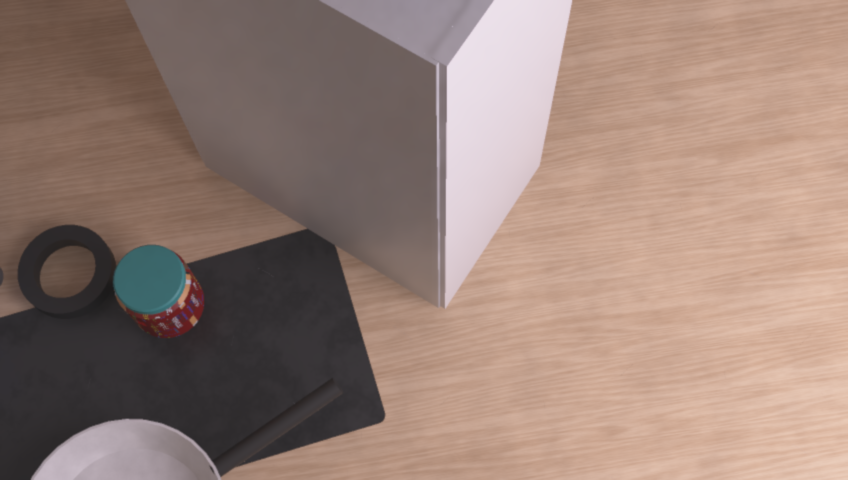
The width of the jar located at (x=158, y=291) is 0.12 metres.
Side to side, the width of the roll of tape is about 0.11 metres.
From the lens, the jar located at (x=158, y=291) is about 1.30 metres away.
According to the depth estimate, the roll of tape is 1.42 metres from the camera.
